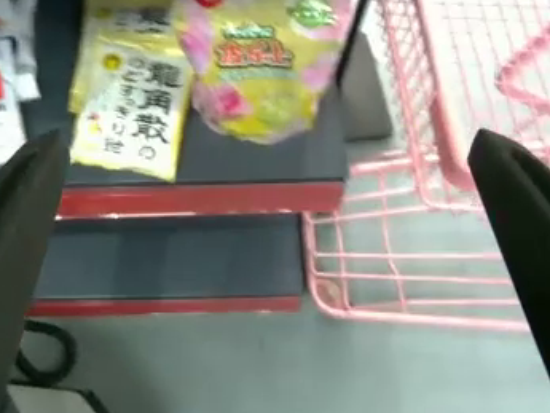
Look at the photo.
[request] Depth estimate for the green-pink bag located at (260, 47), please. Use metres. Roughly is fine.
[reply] Around 0.53 m.
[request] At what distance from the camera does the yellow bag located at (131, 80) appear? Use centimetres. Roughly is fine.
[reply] Around 65 cm.
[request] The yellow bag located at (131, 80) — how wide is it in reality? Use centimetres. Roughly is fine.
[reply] Around 12 cm.
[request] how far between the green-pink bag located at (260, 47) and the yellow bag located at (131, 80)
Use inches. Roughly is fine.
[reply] Around 8 in.
